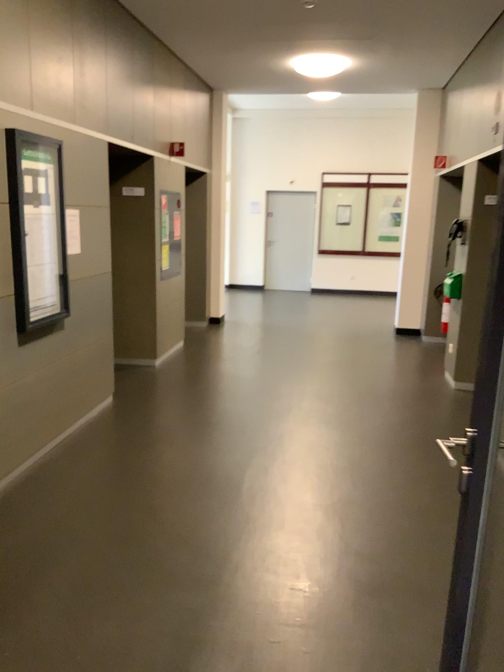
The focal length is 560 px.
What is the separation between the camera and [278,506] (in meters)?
3.09

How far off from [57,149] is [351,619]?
3044 millimetres

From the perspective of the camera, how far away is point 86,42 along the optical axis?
3.88 meters

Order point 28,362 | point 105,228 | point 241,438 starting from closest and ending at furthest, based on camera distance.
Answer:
1. point 28,362
2. point 241,438
3. point 105,228

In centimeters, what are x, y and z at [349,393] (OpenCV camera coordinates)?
(85, 57, 490)

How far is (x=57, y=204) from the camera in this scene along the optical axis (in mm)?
3516

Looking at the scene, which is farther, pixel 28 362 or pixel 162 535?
pixel 28 362

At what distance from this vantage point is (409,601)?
7.79ft

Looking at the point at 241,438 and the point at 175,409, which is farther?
the point at 175,409

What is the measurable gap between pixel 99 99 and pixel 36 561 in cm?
319

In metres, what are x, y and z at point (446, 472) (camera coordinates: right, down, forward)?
(1.23, 0.91, 3.57)

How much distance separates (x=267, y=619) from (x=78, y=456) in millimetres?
1869

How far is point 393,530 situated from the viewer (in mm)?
2904

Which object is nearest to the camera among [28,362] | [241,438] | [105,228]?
[28,362]

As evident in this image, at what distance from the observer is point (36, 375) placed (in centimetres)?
349

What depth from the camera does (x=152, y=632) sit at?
2135 millimetres

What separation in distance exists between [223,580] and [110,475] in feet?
3.98

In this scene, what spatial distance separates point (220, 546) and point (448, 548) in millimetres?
1131

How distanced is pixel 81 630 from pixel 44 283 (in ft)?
6.68

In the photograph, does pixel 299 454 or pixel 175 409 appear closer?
pixel 299 454

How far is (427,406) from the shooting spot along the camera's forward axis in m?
4.63

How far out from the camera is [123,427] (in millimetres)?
4156

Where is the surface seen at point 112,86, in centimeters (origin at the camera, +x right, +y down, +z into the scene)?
(-105, -185, 431)
